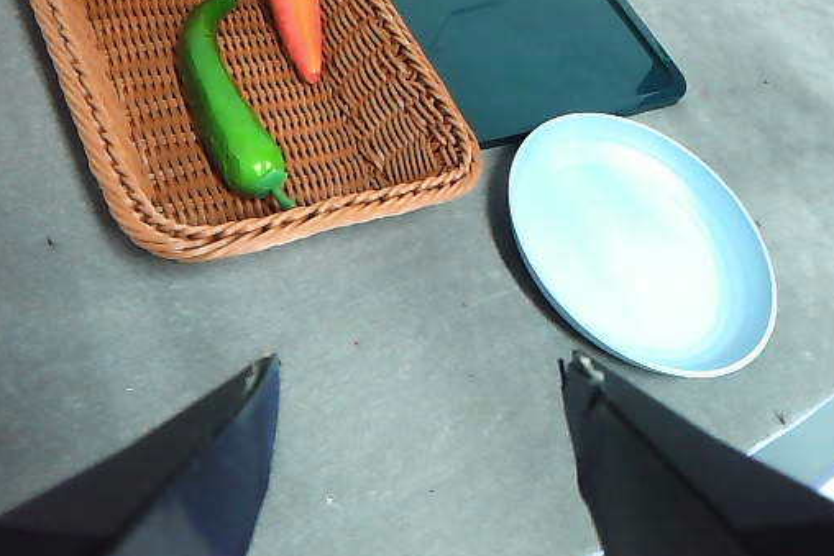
(1) How much farther forward along the gripper's pointing direction is the wicker basket at <376, 140> than the fingertips? Round it. Write numbers in words.
Solution: thirty-three centimetres
(2) Could you work out how far sideways the hand must move to line up with the wicker basket at <376, 140>? Round it. Write numbers in words.
Solution: left three centimetres
(3) How far is the plate at <644, 250> from where the fingertips are? Round it. Write numbers in words.
Solution: forty-two centimetres
